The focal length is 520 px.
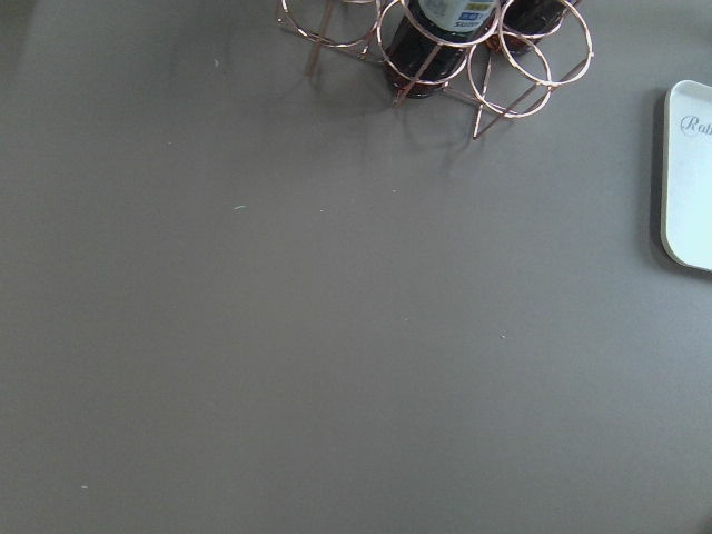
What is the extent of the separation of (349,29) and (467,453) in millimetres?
422

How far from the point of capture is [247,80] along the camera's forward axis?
47.8 cm

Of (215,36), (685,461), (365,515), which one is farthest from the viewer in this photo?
(685,461)

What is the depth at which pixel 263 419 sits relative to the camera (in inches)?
16.97

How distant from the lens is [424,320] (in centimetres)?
48.2

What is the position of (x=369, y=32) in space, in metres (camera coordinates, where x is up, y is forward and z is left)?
(0.235, 0.512, -0.013)

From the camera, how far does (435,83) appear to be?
1.624ft

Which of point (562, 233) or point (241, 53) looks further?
point (562, 233)

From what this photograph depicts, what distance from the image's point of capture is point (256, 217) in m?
0.458

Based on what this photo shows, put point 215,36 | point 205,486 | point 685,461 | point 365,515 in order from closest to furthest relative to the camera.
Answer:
point 205,486
point 365,515
point 215,36
point 685,461

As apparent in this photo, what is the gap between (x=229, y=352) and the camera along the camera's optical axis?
434mm

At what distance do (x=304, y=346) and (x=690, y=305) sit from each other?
424 mm

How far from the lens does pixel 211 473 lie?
41.5cm

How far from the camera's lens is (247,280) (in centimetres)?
44.7

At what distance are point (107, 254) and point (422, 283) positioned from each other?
0.274 metres

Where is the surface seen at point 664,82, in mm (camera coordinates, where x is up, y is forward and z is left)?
(220, 606, -362)

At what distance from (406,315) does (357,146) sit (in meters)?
0.167

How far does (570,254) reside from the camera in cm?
53.3

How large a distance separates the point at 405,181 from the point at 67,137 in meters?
0.298

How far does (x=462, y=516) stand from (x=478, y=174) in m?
0.324

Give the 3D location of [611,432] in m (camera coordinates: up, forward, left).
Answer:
(-0.161, 0.512, -0.252)

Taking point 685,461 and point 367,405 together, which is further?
point 685,461

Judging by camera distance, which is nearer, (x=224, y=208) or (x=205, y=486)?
(x=205, y=486)
